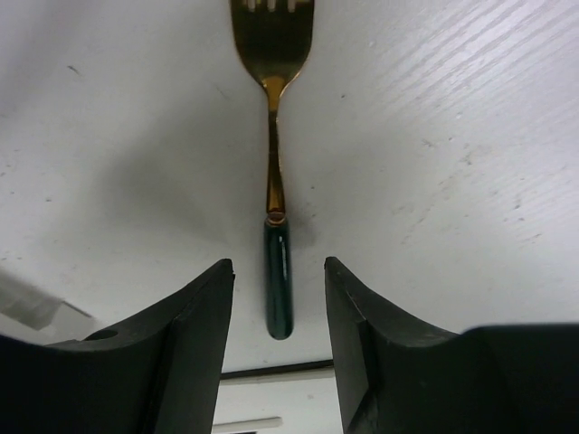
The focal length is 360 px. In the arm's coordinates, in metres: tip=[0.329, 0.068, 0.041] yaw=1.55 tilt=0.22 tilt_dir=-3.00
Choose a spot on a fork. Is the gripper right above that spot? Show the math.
Fork: pixel (272, 29)
Where the gripper would land: (280, 250)
Gap right in the picture ≈ 0.000 m
Gap up in the picture ≈ 0.087 m
Picture right, in the arm's axes = (cos(yaw), sin(yaw)) = (cos(1.55), sin(1.55)) = (0.021, 1.000)
Picture up, in the arm's axes = (-sin(yaw), cos(yaw)) = (-1.000, 0.021)
Move = gap right · picture right + gap up · picture up = 0.000 · (0.021, 1.000) + 0.087 · (-1.000, 0.021) = (-0.087, 0.002) m
Goal = tip + move = (0.329, 0.068) + (-0.087, 0.002) = (0.242, 0.070) m
Length of the move = √((-0.087)² + 0.002²) = 0.087 m
Lined up (within 0.02 m)? 0.087 ≥ 0.02, so no
